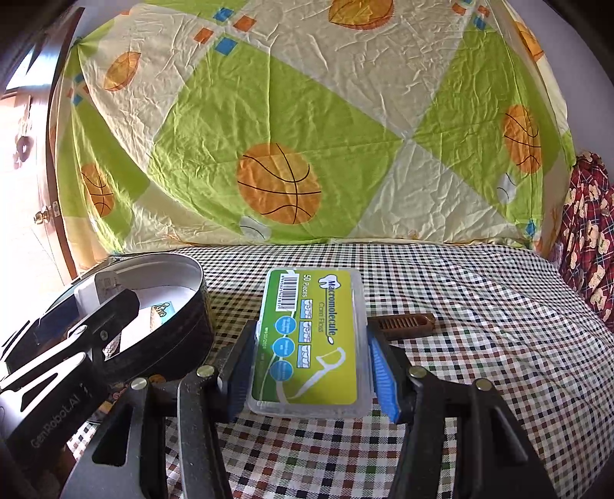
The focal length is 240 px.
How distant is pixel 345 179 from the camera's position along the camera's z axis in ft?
1.319

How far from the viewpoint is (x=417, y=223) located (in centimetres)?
43.0

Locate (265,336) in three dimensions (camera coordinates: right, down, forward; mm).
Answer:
(-20, 33, 102)

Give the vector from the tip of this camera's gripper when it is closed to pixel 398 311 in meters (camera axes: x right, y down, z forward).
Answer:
(0.107, 0.021, 0.140)

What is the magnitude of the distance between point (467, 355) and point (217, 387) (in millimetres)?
235

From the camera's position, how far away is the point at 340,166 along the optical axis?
39.2 centimetres

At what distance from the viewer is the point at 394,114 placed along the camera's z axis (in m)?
0.340

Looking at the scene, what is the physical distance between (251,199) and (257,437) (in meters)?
0.391

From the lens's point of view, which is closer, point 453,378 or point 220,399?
point 220,399

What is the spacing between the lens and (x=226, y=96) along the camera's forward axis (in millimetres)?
337

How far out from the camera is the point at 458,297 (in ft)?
0.932

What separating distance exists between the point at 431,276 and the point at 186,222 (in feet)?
1.669

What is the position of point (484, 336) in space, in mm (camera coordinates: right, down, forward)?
(196, 81, 204)

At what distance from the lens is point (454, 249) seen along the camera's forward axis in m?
0.403

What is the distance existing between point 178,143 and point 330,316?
0.473m

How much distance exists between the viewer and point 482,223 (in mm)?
401

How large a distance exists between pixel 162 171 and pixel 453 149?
1.964 ft

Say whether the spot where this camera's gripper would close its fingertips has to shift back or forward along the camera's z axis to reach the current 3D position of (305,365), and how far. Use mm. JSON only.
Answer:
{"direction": "back", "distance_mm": 37}

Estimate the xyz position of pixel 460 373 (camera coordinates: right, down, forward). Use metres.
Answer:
(0.143, 0.103, 0.173)

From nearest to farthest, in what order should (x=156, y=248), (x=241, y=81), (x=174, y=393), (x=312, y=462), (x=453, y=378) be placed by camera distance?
(x=174, y=393), (x=312, y=462), (x=453, y=378), (x=241, y=81), (x=156, y=248)

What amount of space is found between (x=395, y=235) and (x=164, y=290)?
1.433ft

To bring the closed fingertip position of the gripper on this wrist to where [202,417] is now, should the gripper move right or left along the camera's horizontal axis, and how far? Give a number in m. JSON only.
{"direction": "left", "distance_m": 0.032}

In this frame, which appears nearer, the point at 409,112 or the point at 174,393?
the point at 174,393

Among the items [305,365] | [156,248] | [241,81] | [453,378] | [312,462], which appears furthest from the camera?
[156,248]

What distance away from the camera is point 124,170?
414 mm

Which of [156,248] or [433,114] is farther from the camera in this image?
[156,248]

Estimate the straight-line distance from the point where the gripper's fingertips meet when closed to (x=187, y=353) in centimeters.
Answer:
13.3
